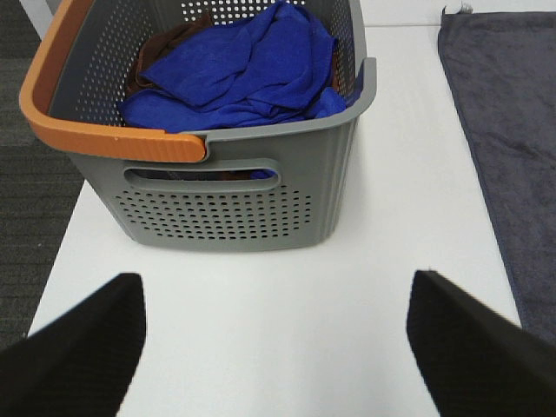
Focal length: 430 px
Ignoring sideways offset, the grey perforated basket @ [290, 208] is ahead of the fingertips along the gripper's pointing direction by 10 inches.
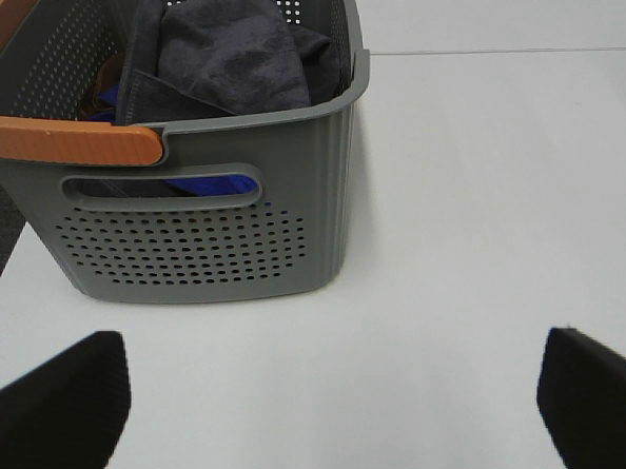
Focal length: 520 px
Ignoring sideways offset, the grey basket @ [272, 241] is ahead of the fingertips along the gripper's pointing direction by 10 inches.
